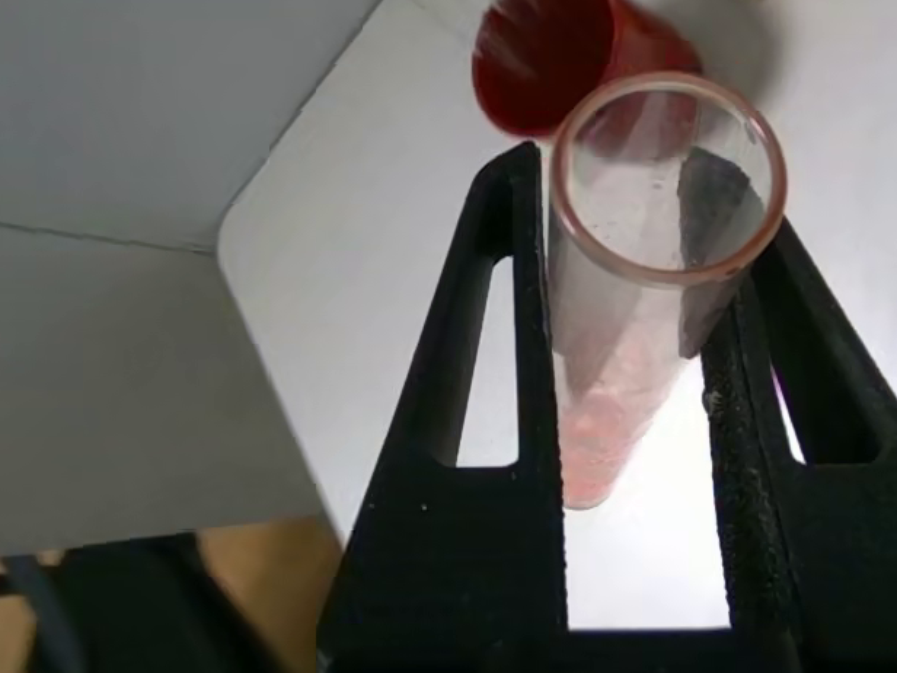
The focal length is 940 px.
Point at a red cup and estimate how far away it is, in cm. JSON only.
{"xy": [571, 38], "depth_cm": 44.8}
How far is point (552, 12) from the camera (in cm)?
44.0
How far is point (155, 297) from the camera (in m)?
0.742
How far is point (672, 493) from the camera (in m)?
0.446
